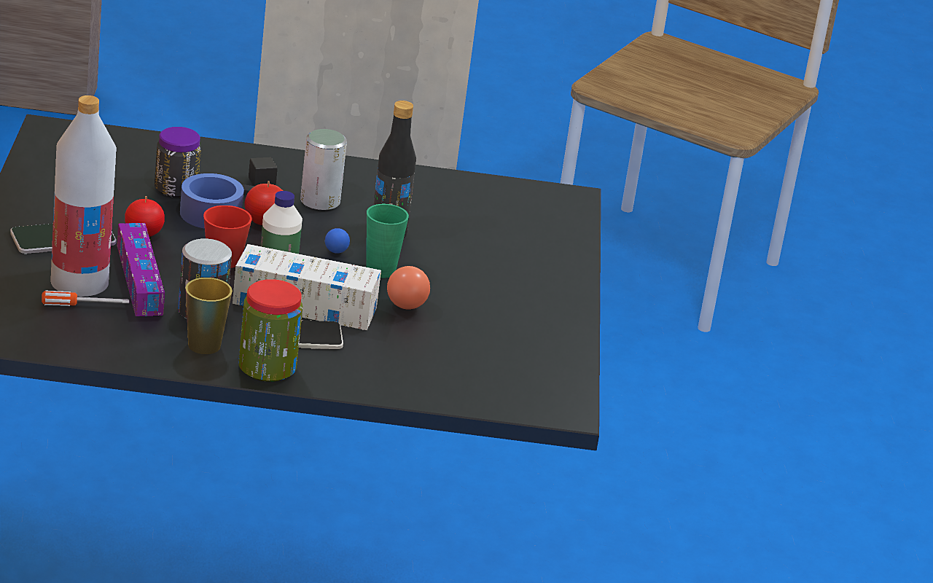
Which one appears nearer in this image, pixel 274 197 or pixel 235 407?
pixel 274 197

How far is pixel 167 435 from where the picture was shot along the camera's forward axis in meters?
4.999

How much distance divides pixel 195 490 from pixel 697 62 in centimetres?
161.1

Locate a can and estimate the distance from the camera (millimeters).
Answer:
[323,170], 4139 millimeters

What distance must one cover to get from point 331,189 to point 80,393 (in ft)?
3.742

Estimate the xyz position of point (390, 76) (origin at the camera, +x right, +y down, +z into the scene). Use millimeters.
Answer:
(-175, -494, 5862)

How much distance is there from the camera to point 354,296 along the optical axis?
385.0 cm

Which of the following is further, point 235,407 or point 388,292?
point 235,407

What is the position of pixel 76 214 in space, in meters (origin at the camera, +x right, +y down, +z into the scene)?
(-0.581, -0.114, 3.790)

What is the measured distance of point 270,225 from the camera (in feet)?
12.916

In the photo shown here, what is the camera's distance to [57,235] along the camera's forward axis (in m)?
3.826

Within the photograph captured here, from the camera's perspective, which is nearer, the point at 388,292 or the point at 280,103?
the point at 388,292

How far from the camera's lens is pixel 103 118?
612.5cm

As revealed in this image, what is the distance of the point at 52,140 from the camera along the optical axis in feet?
14.051

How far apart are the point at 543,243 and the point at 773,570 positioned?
1.018 m

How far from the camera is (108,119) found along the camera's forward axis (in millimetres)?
6125

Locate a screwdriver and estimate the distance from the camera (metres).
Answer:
(73, 299), 3.823 metres

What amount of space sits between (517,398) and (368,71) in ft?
7.277

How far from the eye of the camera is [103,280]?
3874 millimetres
